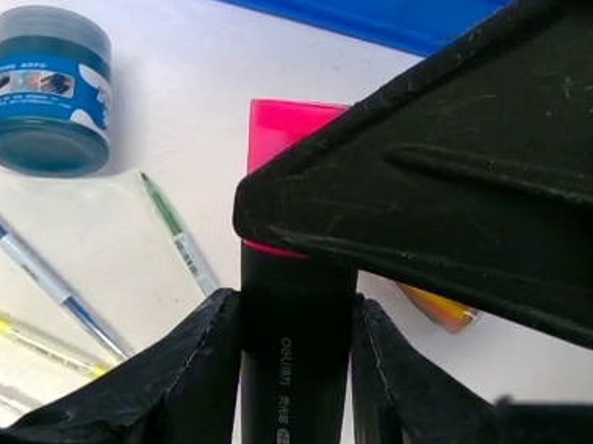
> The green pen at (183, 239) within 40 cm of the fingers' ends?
yes
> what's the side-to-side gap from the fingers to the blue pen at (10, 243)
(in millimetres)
left: 162
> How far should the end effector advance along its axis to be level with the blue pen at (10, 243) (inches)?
4.9
